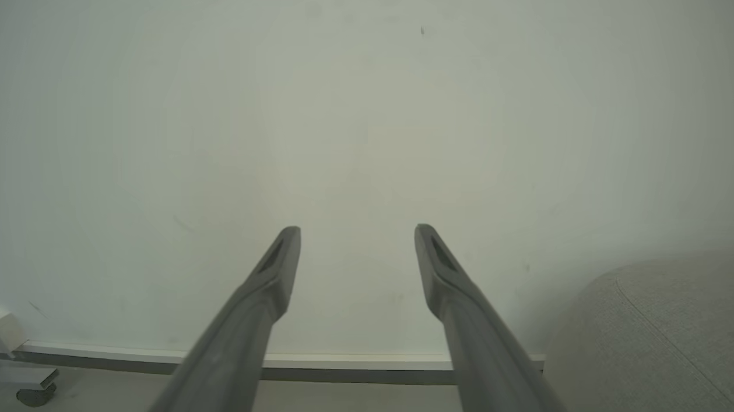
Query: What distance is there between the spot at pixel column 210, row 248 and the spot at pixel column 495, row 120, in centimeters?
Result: The distance is about 44.7 centimeters.
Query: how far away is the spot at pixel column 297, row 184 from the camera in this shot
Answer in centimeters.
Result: Somewhere near 39.1 centimeters.
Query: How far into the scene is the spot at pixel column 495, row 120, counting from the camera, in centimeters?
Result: 33.3 centimeters or so.
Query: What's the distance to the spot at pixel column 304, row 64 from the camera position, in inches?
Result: Its depth is about 13.0 inches.
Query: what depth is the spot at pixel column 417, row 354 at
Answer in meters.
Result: Somewhere near 0.496 meters.
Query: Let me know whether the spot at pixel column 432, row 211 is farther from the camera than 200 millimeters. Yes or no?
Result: Yes.
